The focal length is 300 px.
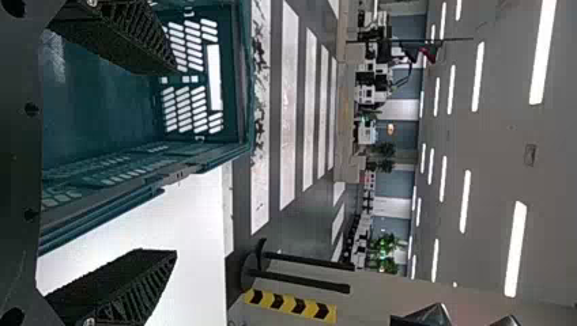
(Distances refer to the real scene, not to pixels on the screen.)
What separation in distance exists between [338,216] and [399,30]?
972.5 centimetres

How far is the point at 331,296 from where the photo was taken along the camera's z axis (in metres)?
2.560

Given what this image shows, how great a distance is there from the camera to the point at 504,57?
4.347 metres

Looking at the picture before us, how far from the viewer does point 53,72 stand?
30.9 centimetres

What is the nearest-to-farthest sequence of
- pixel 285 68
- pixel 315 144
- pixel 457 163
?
pixel 285 68 → pixel 315 144 → pixel 457 163

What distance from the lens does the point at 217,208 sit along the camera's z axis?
0.636m

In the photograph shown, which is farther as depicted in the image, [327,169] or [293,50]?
[327,169]

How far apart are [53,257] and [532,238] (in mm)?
4166

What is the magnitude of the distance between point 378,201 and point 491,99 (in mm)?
9451

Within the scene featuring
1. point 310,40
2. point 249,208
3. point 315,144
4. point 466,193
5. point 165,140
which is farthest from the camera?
point 466,193

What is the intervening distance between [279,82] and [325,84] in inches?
89.81

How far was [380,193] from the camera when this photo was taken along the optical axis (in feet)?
44.891

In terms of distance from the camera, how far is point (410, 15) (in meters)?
12.811

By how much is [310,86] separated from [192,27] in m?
3.952

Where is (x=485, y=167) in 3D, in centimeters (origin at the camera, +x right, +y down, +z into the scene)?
(323.7, 10.1, 482.5)

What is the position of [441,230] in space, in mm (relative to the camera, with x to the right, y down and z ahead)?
(3995, 1799, 7668)

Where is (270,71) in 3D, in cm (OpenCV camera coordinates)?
(-17.5, -85.9, 279.7)

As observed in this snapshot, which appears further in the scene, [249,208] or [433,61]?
[433,61]

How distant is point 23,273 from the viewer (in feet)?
0.394

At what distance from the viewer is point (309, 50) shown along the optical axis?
404.7 cm

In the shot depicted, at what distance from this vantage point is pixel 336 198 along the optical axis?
7.354 meters

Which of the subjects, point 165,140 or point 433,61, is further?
point 433,61

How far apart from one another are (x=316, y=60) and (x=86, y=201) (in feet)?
14.792
